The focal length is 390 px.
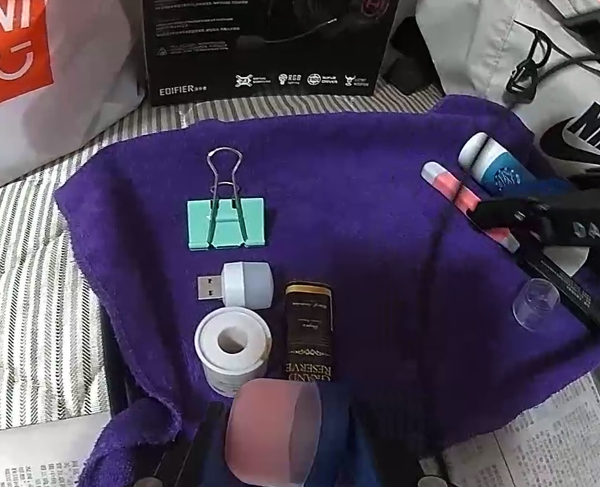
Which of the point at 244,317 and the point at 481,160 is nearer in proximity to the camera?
the point at 244,317

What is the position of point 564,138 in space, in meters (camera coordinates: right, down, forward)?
(0.247, -0.111, 0.300)

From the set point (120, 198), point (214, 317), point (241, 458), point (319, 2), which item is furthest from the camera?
point (319, 2)

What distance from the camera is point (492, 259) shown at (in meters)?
0.236

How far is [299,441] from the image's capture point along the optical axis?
0.094 meters

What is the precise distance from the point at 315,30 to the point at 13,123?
9.43 inches

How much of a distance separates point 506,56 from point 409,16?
0.507ft

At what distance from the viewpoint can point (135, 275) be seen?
6.62 inches

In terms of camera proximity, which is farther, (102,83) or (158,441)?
(102,83)

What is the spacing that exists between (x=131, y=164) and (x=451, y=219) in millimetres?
208

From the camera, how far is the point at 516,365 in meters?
0.187

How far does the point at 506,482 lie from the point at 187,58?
14.08 inches

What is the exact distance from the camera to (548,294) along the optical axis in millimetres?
193

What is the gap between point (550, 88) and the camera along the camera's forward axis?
277 mm

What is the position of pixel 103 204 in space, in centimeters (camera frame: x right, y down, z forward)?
(-10.0, -2.3, 18.4)

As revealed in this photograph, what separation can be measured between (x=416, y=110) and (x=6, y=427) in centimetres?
40.9

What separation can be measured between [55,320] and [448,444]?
0.695 ft

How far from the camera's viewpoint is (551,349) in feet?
0.645

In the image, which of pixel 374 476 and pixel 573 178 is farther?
pixel 573 178

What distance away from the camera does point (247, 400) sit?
10.4 centimetres

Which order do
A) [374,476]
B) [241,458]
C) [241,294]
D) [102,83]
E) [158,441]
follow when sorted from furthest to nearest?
[102,83] > [241,294] > [158,441] > [241,458] > [374,476]

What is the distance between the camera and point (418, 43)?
387 mm

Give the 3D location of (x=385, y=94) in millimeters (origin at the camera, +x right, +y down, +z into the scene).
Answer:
(86, -156, 377)
